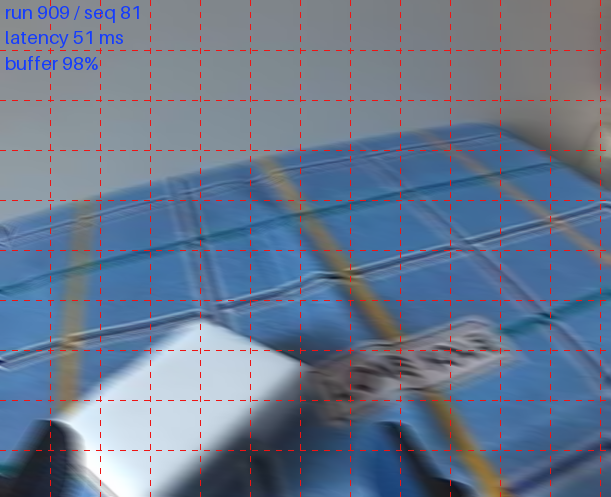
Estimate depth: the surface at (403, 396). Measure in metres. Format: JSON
{"result_m": 0.199}
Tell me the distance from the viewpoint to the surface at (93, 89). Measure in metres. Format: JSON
{"result_m": 0.374}
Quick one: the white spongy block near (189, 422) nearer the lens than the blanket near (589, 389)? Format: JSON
{"result": true}
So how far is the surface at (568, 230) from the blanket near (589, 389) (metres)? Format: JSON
{"result_m": 0.144}
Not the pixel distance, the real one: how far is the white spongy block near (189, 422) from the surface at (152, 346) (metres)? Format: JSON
{"result_m": 0.085}
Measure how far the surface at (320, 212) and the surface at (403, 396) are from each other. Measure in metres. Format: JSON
{"result_m": 0.175}
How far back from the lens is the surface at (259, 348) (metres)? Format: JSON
{"result_m": 0.198}
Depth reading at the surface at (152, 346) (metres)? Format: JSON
{"result_m": 0.242}
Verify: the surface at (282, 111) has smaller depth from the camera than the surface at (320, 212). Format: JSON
{"result": false}
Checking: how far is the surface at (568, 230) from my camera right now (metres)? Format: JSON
{"result_m": 0.310}
